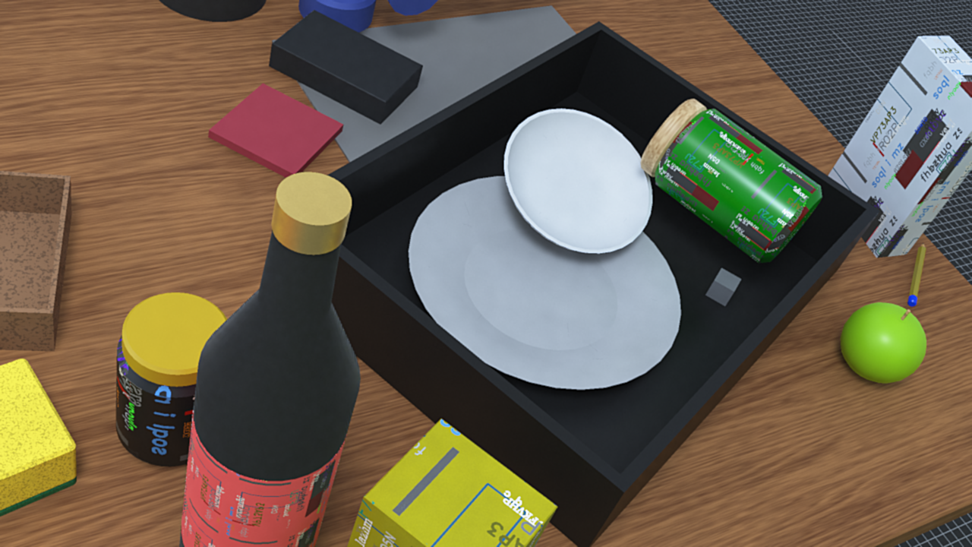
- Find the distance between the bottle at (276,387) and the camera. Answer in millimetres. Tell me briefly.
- Relative to the camera, the bottle at (276,387) sits at a depth of 482 mm.
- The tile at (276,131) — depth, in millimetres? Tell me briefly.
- Along the camera's viewing axis, the tile at (276,131) is 893 mm out.
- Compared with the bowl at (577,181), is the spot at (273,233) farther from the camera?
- no
